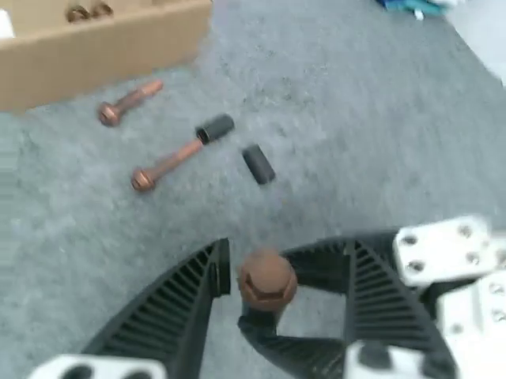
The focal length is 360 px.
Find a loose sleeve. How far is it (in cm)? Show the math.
Location: (258, 165)
Edges: (247, 147), (269, 182)
Span in pixels = sqrt((269 - 247)^2 + (182 - 147)^2) = 41 px
Real span: about 3.9 cm
Distance = focal length * real span / span in pixels = 360 * 3.9 / 41 = 34.2 cm
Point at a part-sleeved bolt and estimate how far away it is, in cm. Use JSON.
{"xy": [170, 162], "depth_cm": 30.1}
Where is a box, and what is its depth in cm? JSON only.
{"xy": [103, 55], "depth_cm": 28.2}
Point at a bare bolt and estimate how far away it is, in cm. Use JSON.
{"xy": [130, 102], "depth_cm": 31.3}
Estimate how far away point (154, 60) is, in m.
0.326
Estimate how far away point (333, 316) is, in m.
0.302
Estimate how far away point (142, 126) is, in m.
0.318
